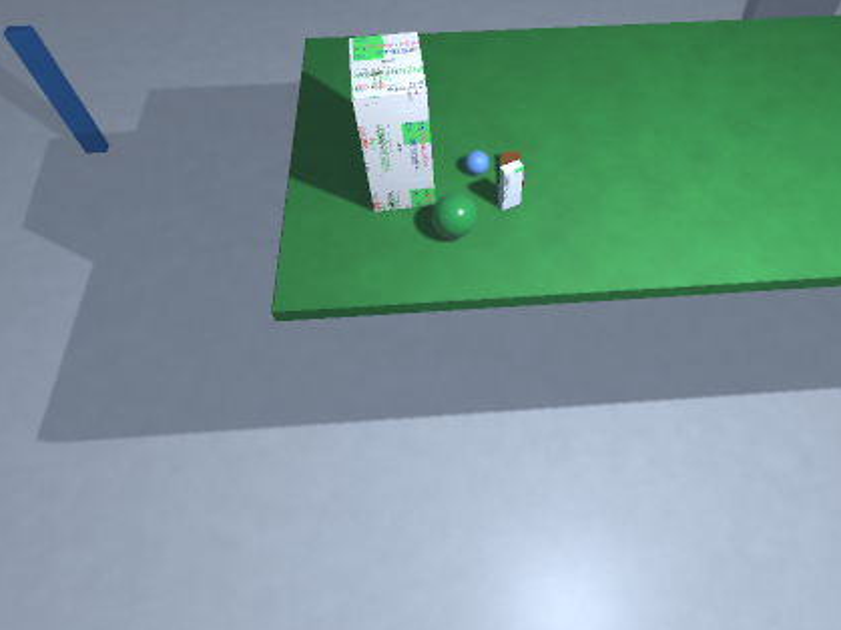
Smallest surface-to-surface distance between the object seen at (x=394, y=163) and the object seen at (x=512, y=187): 98 millimeters
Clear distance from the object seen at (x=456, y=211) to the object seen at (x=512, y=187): 48 millimeters
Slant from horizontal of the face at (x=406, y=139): 90°
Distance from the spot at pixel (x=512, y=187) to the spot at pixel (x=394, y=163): 180 millimeters
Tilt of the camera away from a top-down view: 30°
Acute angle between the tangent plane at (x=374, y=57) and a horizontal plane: 0°
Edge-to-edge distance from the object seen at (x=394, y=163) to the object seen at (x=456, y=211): 23 millimeters
